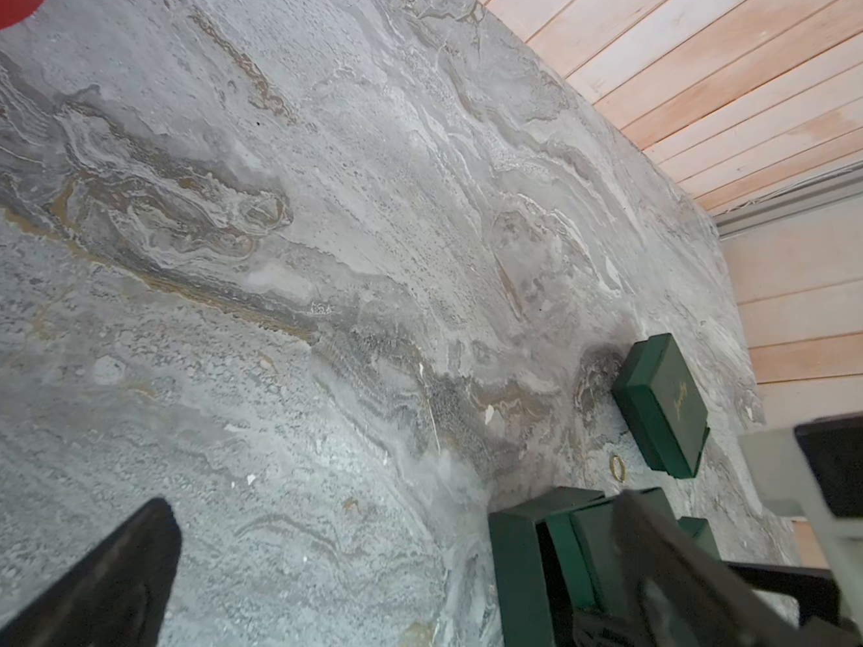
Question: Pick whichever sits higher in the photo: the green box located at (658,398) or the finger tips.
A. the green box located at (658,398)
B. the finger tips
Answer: A

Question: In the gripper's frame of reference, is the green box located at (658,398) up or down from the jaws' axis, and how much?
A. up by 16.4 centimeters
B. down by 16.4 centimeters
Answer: B

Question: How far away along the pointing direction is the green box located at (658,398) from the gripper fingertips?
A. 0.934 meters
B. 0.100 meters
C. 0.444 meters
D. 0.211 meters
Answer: D

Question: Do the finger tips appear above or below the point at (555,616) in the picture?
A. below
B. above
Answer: B

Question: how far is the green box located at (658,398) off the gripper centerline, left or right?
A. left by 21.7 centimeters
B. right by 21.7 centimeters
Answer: B

